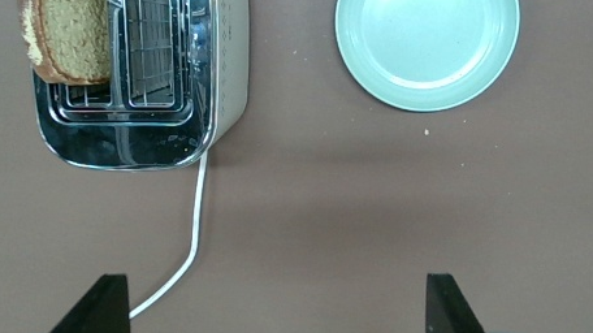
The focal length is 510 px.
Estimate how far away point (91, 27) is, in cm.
40.4
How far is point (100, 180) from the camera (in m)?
0.607
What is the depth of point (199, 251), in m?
0.615
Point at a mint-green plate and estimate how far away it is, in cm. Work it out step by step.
Position in the image: (427, 9)
Edge pixels: (336, 19), (519, 19)
Apparent size = 519 - 336 = 183 px
Real size ≈ 19.9 cm
Distance = focal length × real size / apparent size = 510 × 19.9 / 183 = 55.5 cm
